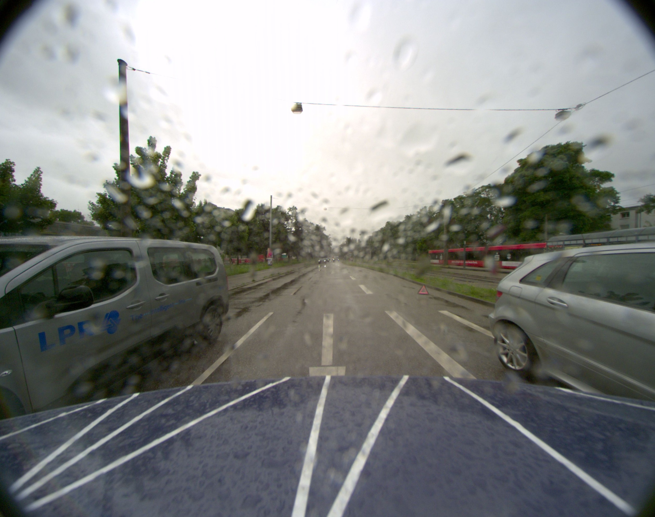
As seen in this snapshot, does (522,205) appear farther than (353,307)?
Yes

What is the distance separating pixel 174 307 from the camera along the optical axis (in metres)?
3.21

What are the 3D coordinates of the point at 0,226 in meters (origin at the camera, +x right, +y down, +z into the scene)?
(-15.79, -1.68, 11.07)

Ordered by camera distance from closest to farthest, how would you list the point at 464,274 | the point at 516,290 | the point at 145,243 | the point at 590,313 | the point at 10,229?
the point at 590,313 < the point at 516,290 < the point at 10,229 < the point at 145,243 < the point at 464,274

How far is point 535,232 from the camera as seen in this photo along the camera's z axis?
35235 mm

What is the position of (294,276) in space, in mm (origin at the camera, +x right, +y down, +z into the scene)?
(-2988, 1351, 19915)

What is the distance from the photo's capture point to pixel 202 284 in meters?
3.96

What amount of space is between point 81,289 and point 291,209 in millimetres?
50193

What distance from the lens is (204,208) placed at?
29070 mm

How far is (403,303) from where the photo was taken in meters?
7.90

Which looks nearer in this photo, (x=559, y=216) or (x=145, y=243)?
(x=145, y=243)

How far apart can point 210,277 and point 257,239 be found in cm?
4007

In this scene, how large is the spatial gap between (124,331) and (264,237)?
50.0m

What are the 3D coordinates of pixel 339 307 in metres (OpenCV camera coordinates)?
(0.34, 1.49, 7.49)

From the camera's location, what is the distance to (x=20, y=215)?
37.3 ft

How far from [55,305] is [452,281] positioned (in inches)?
498

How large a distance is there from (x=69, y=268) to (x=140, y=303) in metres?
0.76

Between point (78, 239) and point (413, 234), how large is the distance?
7794 centimetres

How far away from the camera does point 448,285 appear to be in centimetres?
1065

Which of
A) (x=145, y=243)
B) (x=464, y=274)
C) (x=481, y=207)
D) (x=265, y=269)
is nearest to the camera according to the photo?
(x=145, y=243)

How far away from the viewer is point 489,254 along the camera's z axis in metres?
32.7

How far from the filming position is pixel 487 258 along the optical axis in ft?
109

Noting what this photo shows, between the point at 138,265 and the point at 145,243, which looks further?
the point at 145,243
